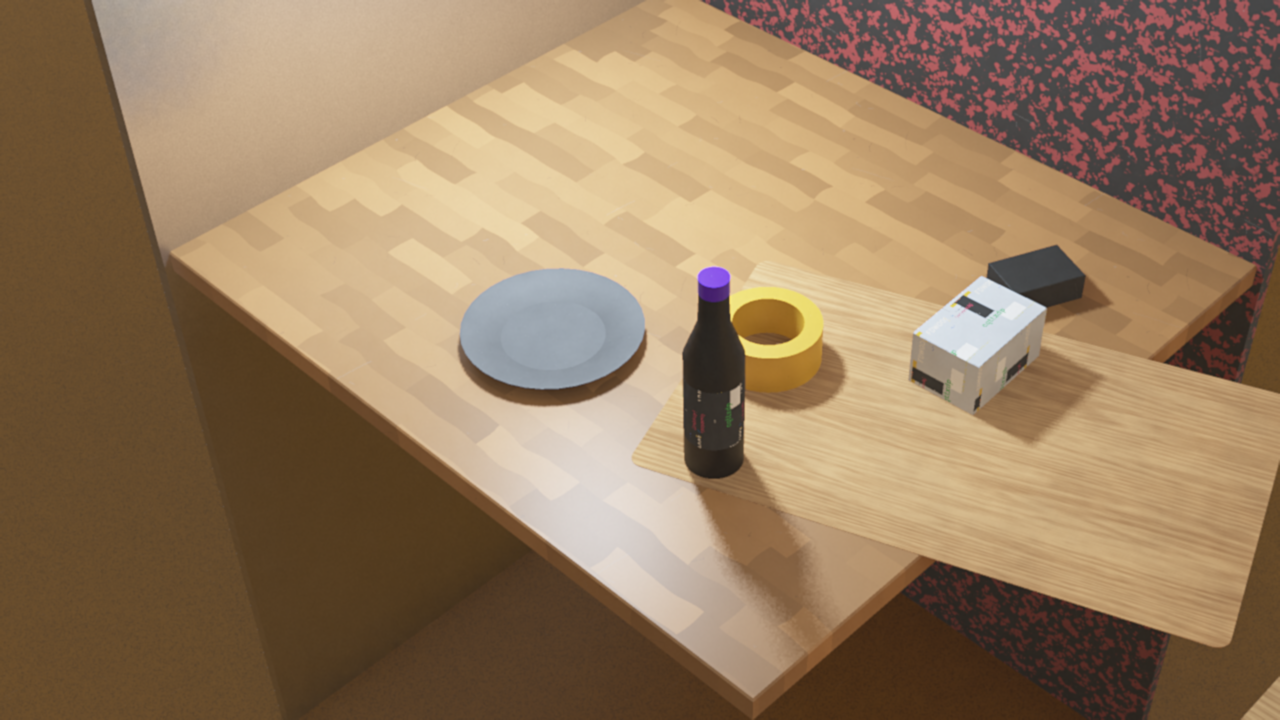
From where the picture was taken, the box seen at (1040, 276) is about 1.85 metres away.
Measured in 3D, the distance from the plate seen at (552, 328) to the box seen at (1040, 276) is 0.53 metres.
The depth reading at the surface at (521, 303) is 1.88 metres.
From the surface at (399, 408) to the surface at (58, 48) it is 2.67 metres.
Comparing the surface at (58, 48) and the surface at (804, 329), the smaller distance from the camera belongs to the surface at (804, 329).
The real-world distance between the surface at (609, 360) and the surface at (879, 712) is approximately 1.00 metres.
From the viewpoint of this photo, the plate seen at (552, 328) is 1.85 metres away.
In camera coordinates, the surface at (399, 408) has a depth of 1.77 metres.
